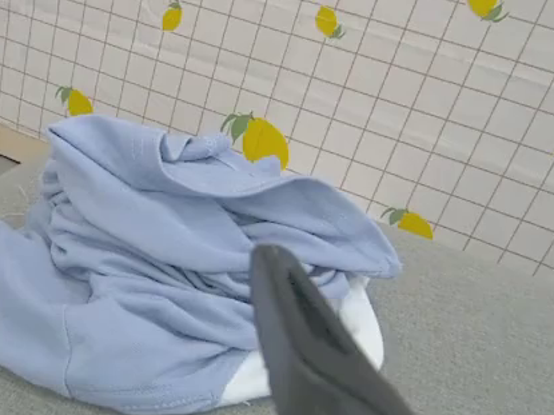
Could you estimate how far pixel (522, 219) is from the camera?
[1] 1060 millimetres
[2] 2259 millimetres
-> 1
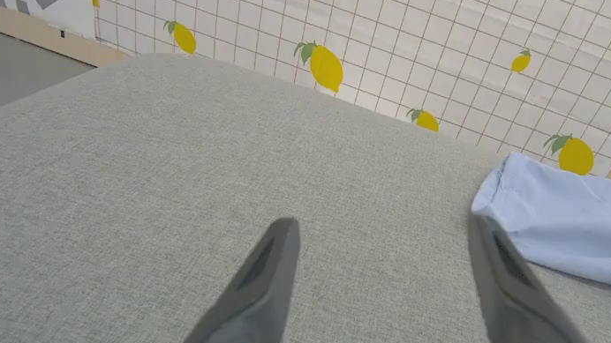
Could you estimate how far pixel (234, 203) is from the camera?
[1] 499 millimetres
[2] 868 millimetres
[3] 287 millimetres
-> 3
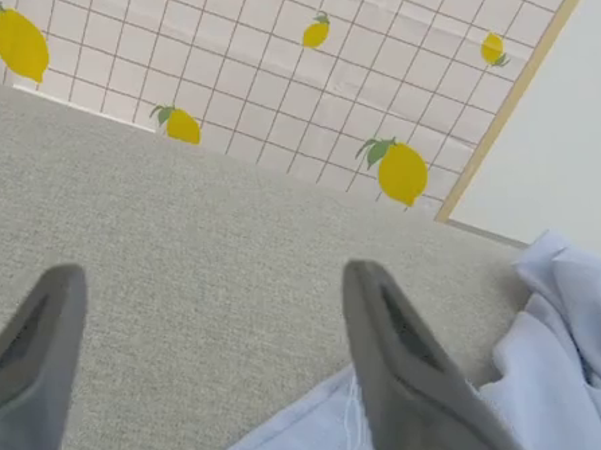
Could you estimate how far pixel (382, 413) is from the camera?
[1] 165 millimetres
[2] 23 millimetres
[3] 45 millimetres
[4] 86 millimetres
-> 4
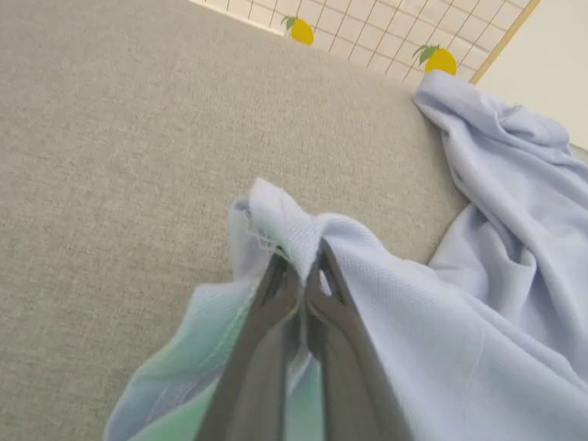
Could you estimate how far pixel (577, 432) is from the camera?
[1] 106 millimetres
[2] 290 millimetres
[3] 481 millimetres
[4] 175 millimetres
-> 4
